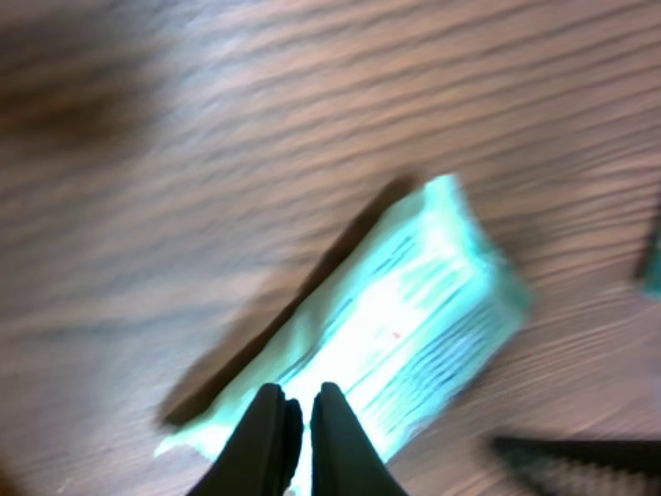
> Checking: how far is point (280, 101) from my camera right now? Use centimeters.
I'd estimate 13.1 centimeters.
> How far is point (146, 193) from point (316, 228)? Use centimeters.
Estimated: 5.6 centimeters.
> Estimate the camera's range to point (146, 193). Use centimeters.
Estimated at 12.4 centimeters.
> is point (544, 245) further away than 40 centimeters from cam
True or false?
False.
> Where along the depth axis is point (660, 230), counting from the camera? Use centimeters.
It's roughly 23.9 centimeters from the lens.
